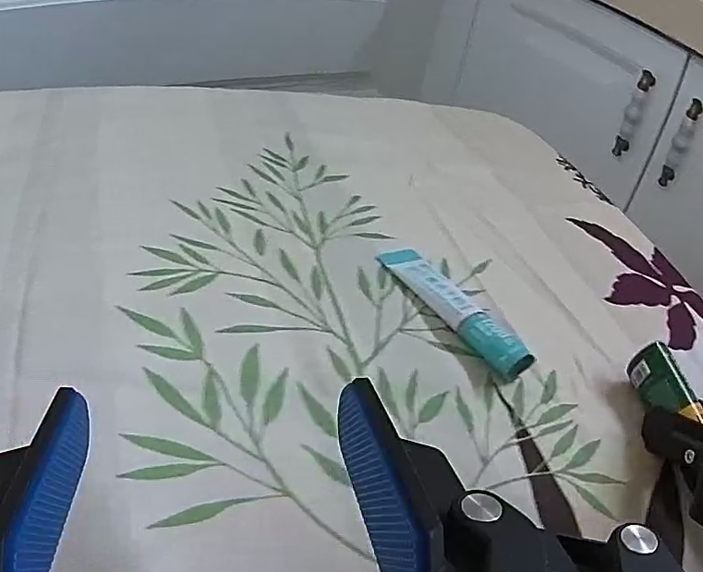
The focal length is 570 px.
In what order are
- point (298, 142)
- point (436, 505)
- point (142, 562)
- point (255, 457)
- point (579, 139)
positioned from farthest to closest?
point (579, 139), point (298, 142), point (255, 457), point (142, 562), point (436, 505)

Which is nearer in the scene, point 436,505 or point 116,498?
point 436,505

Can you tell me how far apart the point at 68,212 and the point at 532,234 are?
257 millimetres

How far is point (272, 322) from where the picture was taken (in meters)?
0.220

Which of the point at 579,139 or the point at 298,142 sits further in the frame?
the point at 579,139

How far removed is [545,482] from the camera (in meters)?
0.194

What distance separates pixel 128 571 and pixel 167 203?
7.12 inches

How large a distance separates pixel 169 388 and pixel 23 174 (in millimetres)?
159

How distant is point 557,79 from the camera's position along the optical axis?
71.3cm

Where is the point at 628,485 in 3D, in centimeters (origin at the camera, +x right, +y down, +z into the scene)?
(11.7, 7.9, 20.1)

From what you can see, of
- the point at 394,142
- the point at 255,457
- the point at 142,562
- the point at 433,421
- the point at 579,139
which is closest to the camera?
the point at 142,562

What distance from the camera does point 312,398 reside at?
0.198 metres

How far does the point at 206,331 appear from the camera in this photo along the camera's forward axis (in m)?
0.207

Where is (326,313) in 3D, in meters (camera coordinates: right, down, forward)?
(-0.010, 0.011, 0.232)

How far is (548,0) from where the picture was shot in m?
0.678

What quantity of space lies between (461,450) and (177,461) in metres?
0.098

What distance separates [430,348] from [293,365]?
0.060m

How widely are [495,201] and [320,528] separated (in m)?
0.245

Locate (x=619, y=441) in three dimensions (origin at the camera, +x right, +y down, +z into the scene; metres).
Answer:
(0.118, 0.065, 0.219)

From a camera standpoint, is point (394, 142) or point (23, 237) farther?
point (394, 142)

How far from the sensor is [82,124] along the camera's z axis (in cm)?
30.7

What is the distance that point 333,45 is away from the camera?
2.410ft

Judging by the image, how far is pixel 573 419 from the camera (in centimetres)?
22.1
